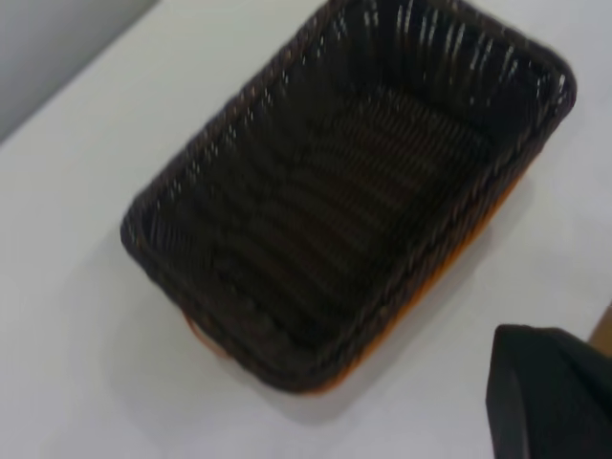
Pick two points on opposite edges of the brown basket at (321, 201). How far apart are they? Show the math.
Real size ≈ 31.7 cm
Edges: (201, 329), (494, 20)
Apparent size = √((494 − 201)² + (329 − 20)²) = 426 px
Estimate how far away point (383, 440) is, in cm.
44.7
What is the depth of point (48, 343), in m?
0.525
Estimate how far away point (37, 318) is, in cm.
53.6
